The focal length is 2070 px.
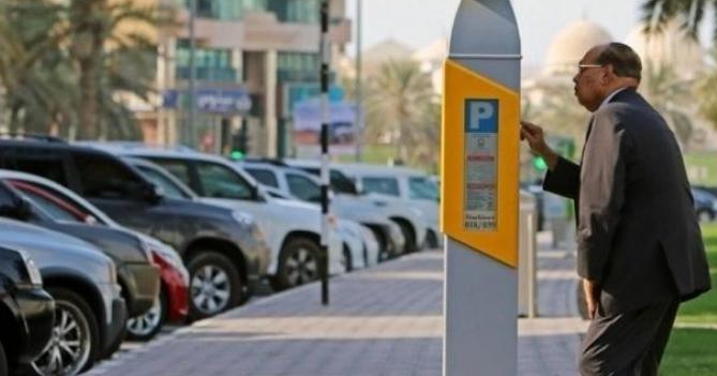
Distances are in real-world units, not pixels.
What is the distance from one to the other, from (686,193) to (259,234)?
17.3 metres

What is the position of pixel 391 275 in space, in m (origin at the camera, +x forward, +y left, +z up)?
(32.40, -0.52, -1.37)

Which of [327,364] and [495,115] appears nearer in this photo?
[495,115]

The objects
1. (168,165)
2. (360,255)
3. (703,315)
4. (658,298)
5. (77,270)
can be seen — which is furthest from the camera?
(360,255)

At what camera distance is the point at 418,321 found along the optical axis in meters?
21.3

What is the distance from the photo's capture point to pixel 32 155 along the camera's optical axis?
926 inches

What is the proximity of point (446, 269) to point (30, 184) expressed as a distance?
12476 millimetres

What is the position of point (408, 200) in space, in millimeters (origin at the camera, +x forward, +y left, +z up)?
(45587, -1107, -283)

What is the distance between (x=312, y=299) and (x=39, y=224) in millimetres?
7443

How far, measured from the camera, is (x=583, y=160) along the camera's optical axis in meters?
7.96

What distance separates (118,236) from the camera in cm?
1931

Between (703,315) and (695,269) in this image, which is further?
(703,315)

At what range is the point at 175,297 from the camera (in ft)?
68.7

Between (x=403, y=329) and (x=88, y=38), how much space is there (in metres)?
38.0

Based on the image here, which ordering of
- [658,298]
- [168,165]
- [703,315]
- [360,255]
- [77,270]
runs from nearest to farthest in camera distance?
[658,298], [77,270], [703,315], [168,165], [360,255]

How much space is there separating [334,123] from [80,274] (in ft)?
185

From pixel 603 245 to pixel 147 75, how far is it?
212 feet

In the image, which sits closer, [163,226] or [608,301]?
[608,301]

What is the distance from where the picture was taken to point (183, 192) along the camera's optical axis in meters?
25.9

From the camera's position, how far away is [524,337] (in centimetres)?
1880

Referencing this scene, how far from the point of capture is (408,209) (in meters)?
44.2

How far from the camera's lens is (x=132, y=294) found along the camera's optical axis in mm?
18602

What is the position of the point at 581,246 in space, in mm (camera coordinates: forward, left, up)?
(7916, -851, -225)
